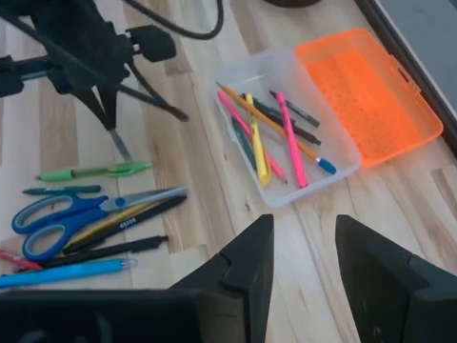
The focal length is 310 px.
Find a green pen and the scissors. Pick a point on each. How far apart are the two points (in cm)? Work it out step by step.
Green pen: at (124, 170), depth ≈ 38.7 cm
Scissors: at (88, 210), depth ≈ 35.9 cm
Difference in the image plane ≈ 5.5 cm
Depth difference = 38.7 - 35.9 = 2.8 cm
Total distance = √(difference in the image plane² + depth difference²) = √(5.5² + 2.8²) = 6.2 cm
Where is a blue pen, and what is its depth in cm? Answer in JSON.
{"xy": [79, 271], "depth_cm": 33.0}
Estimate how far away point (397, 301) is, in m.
0.06
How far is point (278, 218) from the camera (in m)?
0.38
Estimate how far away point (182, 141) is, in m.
0.42
